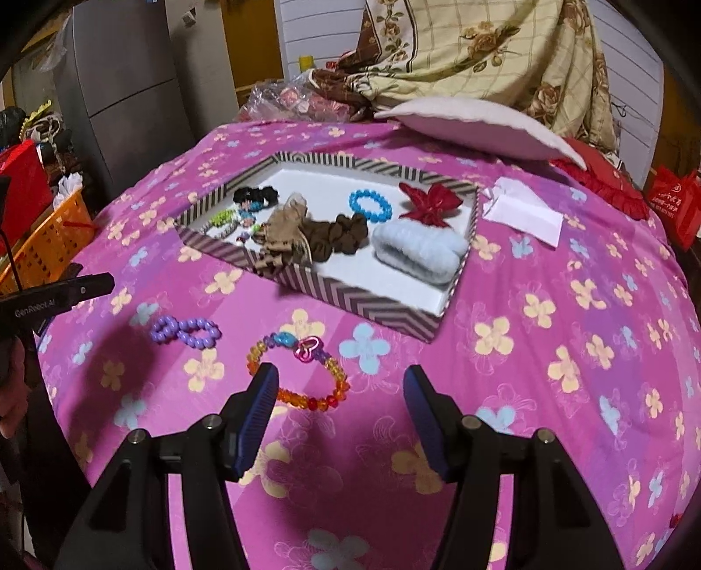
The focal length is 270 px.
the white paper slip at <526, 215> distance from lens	281mm.
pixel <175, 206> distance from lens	378mm.
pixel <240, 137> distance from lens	616mm.
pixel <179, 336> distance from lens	212mm.
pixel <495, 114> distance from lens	347mm.
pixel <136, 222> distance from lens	368mm.
